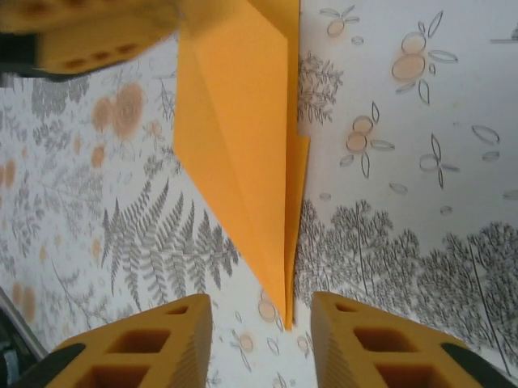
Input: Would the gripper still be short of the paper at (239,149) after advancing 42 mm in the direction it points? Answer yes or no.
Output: yes
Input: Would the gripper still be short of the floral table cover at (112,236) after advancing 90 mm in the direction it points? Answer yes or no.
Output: yes
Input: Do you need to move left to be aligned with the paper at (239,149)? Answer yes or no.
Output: yes
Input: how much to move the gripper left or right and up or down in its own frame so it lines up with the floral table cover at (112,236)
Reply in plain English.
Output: Move the gripper 123 mm to the left and 76 mm down.
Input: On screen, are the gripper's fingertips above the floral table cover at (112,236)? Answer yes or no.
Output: No.
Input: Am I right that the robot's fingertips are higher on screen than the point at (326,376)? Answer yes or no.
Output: Yes.
